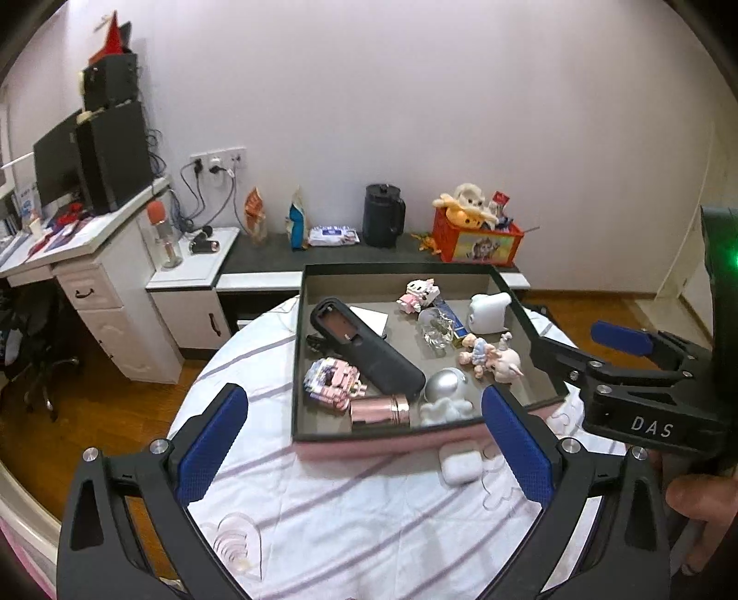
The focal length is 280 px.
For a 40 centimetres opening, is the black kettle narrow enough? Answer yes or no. Yes.
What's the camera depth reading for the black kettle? 98.7 centimetres.
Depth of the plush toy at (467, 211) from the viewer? 90.0 centimetres.
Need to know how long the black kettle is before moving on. 24.7 centimetres.
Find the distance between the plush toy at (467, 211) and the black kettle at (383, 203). 30.5 centimetres.
